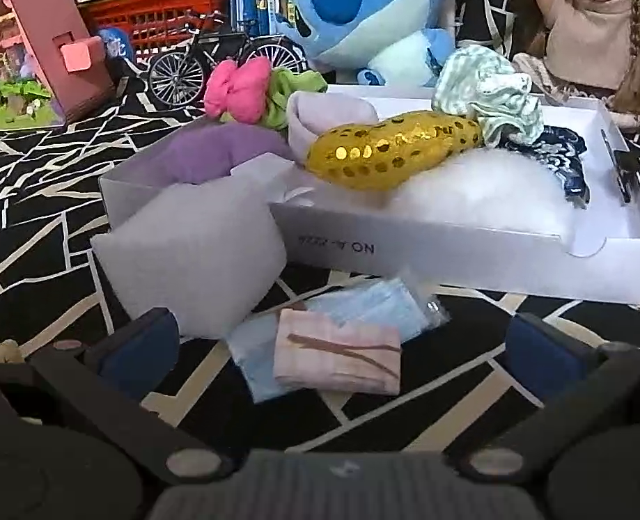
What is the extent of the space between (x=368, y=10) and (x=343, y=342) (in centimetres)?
31.4

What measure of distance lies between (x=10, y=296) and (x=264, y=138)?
0.189 m

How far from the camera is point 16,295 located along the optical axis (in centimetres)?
25.0

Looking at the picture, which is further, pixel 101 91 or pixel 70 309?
pixel 101 91

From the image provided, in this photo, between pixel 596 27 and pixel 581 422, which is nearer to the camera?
pixel 581 422

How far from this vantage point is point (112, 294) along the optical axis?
0.247 meters

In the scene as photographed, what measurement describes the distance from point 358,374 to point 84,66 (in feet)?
1.679

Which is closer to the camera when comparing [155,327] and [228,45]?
[155,327]

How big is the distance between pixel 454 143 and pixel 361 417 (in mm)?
138

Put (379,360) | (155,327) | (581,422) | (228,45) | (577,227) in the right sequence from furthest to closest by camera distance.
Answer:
1. (228,45)
2. (577,227)
3. (379,360)
4. (155,327)
5. (581,422)

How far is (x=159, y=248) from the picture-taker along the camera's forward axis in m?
0.190

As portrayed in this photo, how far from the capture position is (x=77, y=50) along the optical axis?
51.1cm

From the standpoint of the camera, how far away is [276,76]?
0.350 m

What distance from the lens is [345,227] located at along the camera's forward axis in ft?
0.762

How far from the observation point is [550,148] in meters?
0.276

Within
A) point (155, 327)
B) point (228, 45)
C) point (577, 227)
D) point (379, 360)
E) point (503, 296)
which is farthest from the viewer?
point (228, 45)

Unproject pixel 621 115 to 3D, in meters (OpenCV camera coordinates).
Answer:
(0.243, -0.110, 0.356)

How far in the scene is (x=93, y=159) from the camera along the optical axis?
41.1 cm

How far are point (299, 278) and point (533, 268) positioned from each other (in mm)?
108

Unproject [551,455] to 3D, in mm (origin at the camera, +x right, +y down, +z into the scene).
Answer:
(29, 26, 59)

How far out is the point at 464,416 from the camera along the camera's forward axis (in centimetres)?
16.9

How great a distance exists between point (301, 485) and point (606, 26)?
1.401ft

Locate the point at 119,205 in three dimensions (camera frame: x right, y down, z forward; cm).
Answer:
(-11.6, -2.9, 28.4)
